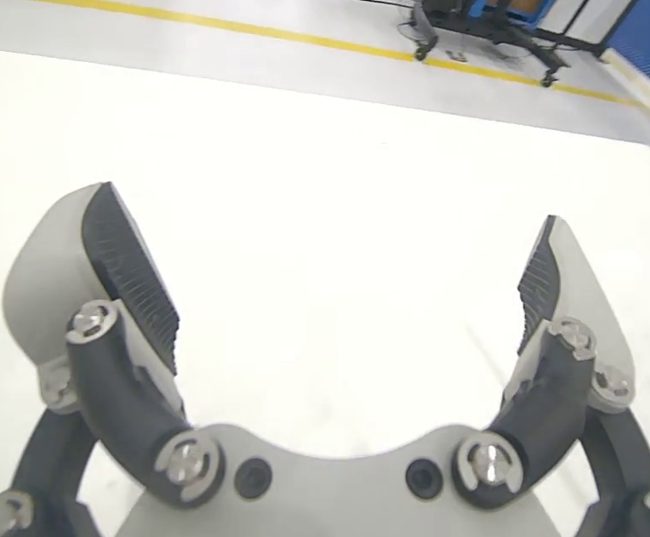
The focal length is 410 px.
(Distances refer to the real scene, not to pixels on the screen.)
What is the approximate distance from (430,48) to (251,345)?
2189 mm

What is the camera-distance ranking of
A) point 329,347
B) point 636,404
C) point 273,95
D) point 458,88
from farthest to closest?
point 458,88
point 273,95
point 636,404
point 329,347

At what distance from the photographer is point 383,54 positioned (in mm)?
2019

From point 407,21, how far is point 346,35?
57.5cm

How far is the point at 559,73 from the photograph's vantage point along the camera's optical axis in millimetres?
2498

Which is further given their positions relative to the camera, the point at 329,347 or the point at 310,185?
the point at 310,185

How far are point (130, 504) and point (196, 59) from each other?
5.714 ft

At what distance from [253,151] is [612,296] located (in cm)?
39.3

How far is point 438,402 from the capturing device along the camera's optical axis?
11.97 inches

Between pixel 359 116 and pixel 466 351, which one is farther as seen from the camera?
pixel 359 116

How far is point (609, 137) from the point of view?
218.7 centimetres

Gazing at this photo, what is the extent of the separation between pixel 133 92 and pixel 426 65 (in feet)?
6.787

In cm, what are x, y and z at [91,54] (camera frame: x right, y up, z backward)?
(-88.8, 79.4, -143.6)

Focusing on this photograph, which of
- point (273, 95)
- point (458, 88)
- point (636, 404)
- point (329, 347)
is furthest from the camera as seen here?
point (458, 88)

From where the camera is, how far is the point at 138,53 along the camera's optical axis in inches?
59.72

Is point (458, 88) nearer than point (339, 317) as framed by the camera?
No

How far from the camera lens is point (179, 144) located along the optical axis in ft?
1.160

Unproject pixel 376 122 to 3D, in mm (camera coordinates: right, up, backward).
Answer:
(60, 170, -455)

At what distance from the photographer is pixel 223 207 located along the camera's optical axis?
0.336 meters

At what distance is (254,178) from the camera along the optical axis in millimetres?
359

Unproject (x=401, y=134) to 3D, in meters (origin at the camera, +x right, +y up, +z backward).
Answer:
(0.089, 0.156, -0.456)

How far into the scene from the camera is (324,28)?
79.19 inches

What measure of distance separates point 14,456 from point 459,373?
0.280 m
